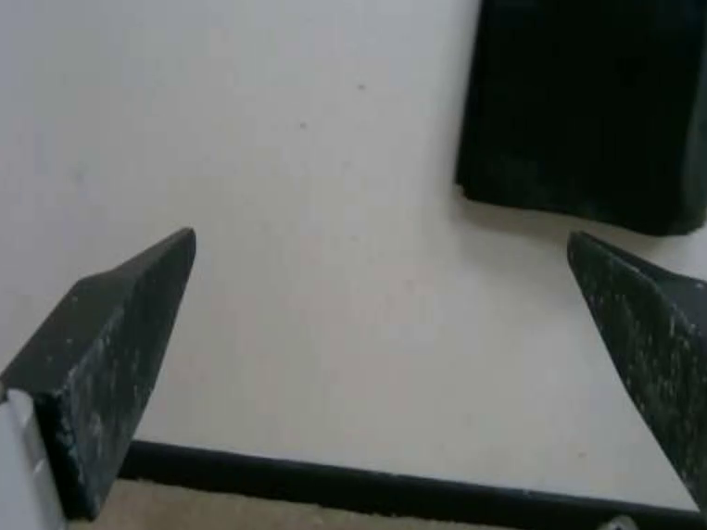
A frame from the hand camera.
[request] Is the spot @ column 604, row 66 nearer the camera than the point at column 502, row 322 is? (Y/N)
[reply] Y
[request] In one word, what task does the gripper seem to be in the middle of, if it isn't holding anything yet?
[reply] Reaching
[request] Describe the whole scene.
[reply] Two dark, scuffed gripper fingers stand open over a pale, mostly bare surface with a few small specks. A black object with rounded corners lies at the upper right, partly cut off by the edge of the photo. A black edge runs along the bottom of the surface, with a tan area beyond it.
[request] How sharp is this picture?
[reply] Soft and slightly blurry
